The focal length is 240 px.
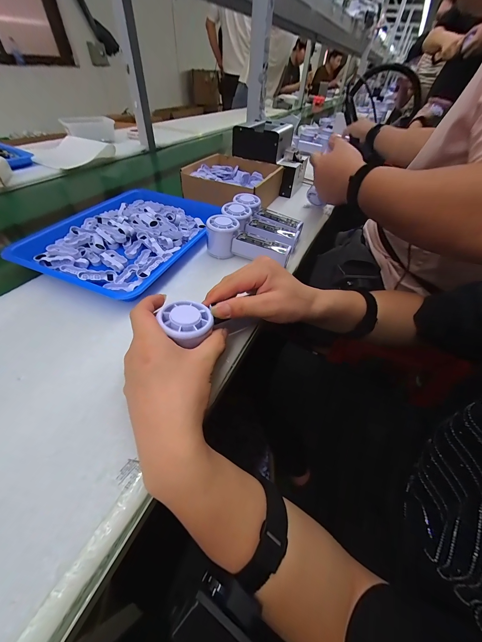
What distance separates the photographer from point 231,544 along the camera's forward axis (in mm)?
183

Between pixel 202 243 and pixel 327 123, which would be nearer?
pixel 202 243

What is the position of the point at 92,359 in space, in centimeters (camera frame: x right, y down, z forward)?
(-17.4, 4.5, 28.2)

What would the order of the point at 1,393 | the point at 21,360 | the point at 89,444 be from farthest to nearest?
the point at 21,360, the point at 1,393, the point at 89,444

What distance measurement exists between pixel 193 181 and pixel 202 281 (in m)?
0.294

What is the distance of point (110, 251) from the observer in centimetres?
41.9

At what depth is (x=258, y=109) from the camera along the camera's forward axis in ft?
2.476

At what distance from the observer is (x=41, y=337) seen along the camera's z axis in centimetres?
29.7

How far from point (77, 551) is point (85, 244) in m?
0.426

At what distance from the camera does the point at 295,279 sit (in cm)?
28.9

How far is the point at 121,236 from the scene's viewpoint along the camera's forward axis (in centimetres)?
43.8

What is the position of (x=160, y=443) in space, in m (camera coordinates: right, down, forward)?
(-0.058, 0.089, 0.175)

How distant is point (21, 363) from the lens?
0.901 feet

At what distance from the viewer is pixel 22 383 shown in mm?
259

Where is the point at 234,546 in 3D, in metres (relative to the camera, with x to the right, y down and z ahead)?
(-0.005, 0.172, 0.183)

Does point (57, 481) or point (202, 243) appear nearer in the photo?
point (57, 481)

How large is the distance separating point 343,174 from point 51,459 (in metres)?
0.566

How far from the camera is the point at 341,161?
1.388 ft

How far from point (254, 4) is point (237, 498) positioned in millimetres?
1026

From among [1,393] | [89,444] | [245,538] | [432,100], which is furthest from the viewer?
[432,100]

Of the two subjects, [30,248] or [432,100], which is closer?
[30,248]

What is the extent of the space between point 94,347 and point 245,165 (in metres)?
0.613
